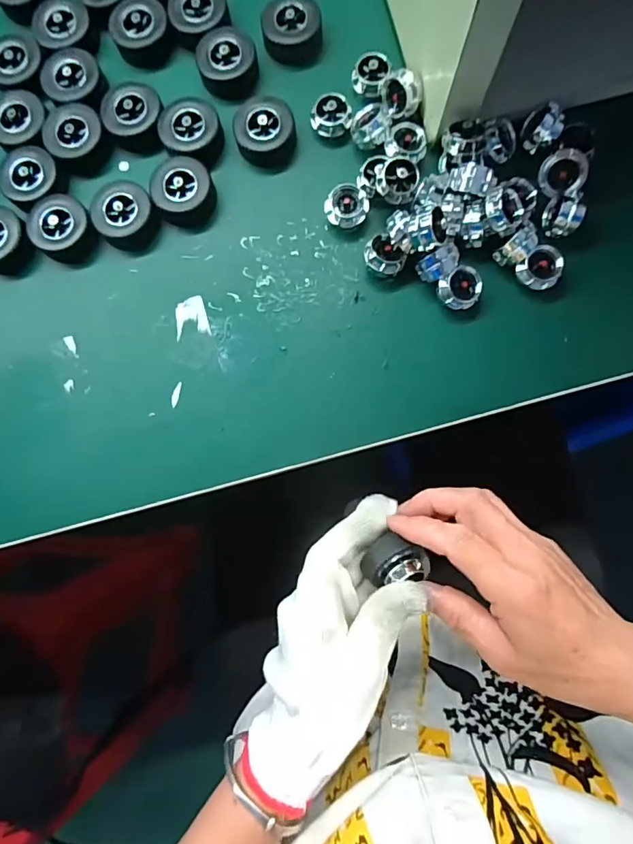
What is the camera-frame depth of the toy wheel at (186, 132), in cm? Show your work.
Edges: (206, 102), (206, 166)
Physical size parallel to the image plane ≈ 4.1 cm
Size in the image = 166 − 102 = 64 px
Focal length ≈ 470 px
Depth = focal length × physical size / size in the image = 470 × 4.1 / 64 = 30.1 cm
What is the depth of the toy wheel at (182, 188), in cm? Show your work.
Edges: (183, 156), (184, 228)
Physical size parallel to the image plane ≈ 4.6 cm
Size in the image = √((184 − 183)² + (228 − 156)²) = 72 px
Depth = focal length × physical size / size in the image = 470 × 4.6 / 72 = 30.0 cm
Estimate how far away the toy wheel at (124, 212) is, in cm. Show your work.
Edges: (127, 181), (127, 251)
Physical size parallel to the image plane ≈ 4.4 cm
Size in the image = 251 − 181 = 70 px
Depth = focal length × physical size / size in the image = 470 × 4.4 / 70 = 29.5 cm
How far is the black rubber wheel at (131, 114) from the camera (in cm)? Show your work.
Edges: (135, 83), (135, 152)
Physical size parallel to the image plane ≈ 4.5 cm
Size in the image = 152 − 83 = 69 px
Depth = focal length × physical size / size in the image = 470 × 4.5 / 69 = 30.7 cm
